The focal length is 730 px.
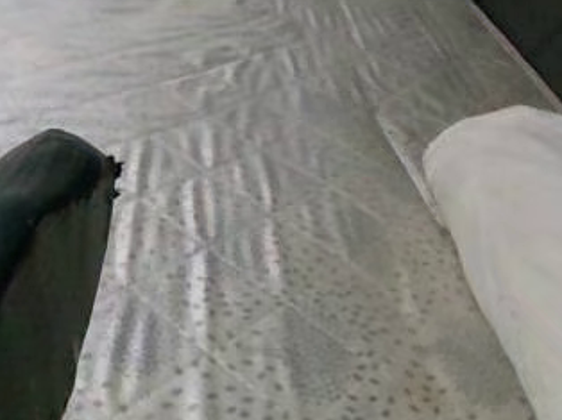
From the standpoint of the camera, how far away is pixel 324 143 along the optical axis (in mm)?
920

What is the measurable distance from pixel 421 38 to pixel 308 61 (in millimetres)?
266

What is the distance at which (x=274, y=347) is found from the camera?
24.95 inches

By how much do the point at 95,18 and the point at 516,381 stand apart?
78.6 cm

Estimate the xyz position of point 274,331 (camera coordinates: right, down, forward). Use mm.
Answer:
(-5, 105, 649)

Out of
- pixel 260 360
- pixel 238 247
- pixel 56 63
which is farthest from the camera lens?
pixel 56 63

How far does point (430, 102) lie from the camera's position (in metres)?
1.069

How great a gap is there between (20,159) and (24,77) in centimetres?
89.1

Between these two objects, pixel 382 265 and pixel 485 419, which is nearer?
pixel 485 419

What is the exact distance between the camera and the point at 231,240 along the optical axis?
2.408 feet

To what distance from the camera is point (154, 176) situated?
2.606 ft

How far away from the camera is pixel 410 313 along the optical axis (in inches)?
27.69

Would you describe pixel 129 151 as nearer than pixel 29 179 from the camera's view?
No

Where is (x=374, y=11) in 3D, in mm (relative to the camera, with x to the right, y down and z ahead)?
(174, -368, 1318)

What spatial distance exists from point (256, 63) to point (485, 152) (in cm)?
40.8

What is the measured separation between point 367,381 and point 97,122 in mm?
446

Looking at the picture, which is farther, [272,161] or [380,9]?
[380,9]

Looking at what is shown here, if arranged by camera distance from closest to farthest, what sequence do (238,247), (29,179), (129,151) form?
(29,179)
(238,247)
(129,151)

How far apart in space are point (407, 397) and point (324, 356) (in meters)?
0.076

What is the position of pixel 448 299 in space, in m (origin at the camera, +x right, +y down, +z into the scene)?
(0.166, 0.087, 0.731)

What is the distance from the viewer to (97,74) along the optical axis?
3.124ft

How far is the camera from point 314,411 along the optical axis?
1.929 feet

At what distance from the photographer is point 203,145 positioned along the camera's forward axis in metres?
0.861
